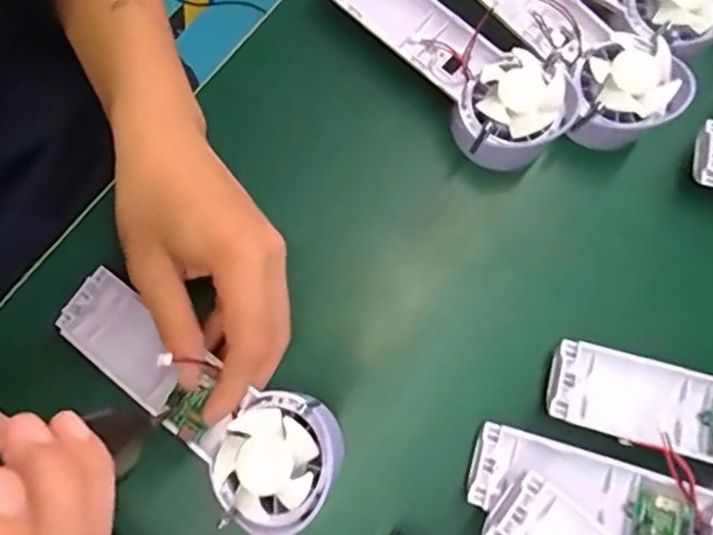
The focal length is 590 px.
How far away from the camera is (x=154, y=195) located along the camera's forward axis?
28.2cm

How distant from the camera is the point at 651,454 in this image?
12.17 inches

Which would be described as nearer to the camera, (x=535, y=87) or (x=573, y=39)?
(x=535, y=87)

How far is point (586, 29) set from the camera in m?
0.343

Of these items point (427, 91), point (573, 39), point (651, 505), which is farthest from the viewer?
point (427, 91)

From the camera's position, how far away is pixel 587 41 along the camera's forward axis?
0.345 m

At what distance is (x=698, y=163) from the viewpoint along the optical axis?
342 mm

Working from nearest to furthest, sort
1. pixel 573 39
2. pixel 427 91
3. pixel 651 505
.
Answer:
pixel 651 505 → pixel 573 39 → pixel 427 91

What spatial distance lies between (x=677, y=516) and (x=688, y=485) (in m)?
0.016

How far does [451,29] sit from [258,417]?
0.825ft

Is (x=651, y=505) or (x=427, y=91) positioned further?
(x=427, y=91)

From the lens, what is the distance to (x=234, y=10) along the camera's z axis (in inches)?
46.07

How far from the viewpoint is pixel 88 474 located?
7.48 inches

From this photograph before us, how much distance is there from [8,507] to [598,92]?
0.334 metres

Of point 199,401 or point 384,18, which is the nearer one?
point 199,401

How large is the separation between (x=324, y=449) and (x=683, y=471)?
0.179 metres

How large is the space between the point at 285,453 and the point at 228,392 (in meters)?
0.040

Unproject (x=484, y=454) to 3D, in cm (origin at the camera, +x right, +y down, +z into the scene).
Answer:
(6.7, 9.6, 31.8)

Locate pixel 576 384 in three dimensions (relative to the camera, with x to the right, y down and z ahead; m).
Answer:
(0.117, 0.061, 0.321)

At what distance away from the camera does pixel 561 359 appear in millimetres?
327

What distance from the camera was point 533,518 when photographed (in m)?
0.294

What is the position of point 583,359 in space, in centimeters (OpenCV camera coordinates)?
(12.3, 4.8, 32.4)

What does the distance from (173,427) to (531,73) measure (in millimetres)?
271
